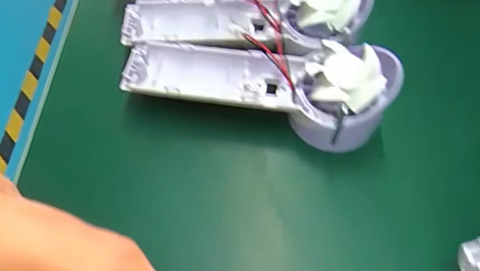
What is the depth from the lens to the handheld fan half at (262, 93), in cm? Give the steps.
Opposite edges: (118, 85), (400, 91)
Physical span parallel to the image plane ≈ 19.0 cm
Span in the image = √((400 − 118)² + (91 − 85)²) = 282 px
Focal length ≈ 420 px
Distance from the camera = focal length × physical span ÷ span in the image = 420 × 19.0 ÷ 282 = 28.3 cm
